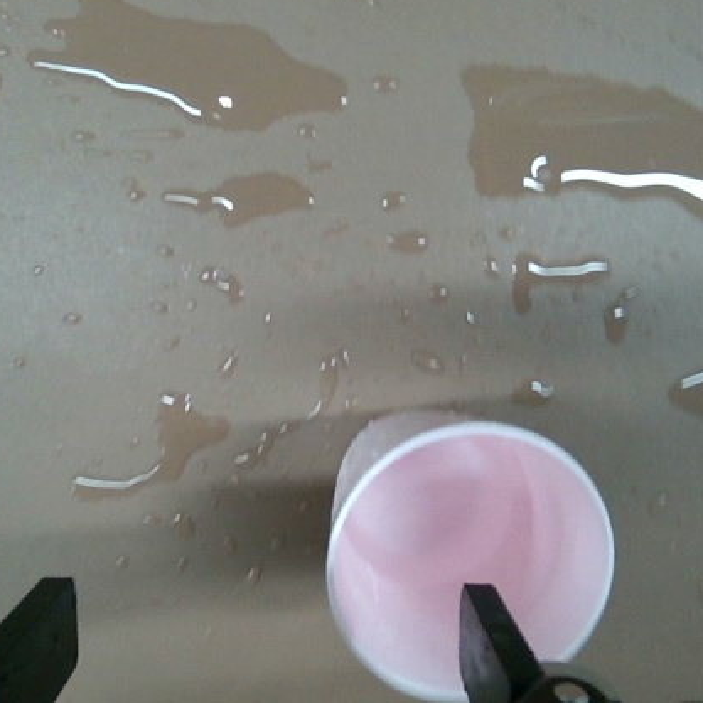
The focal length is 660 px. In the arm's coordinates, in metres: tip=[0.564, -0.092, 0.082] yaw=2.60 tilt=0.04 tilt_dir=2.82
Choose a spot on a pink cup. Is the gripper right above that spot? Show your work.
Pink cup: pixel (449, 501)
Going straight down, the gripper lands at: (275, 513)
Offset right in the image ≈ 0.067 m
Offset up in the image ≈ 0.004 m
Image right, in the arm's axes = (cos(yaw), sin(yaw)) = (cos(2.60), sin(2.60)) = (-0.857, 0.516)
Image up, in the arm's axes = (-sin(yaw), cos(yaw)) = (-0.516, -0.857)
Move = offset right × image right + offset up × image up = 0.067 × (-0.857, 0.516) + 0.004 × (-0.516, -0.857) = (-0.059, 0.031) m
Target = tip + move = (0.564, -0.092) + (-0.059, 0.031) = (0.505, -0.061) m
Distance to move = √((-0.059)² + 0.031²) = 0.067 m
Lined up (within 0.02 m)? 0.067 ≥ 0.02, so no
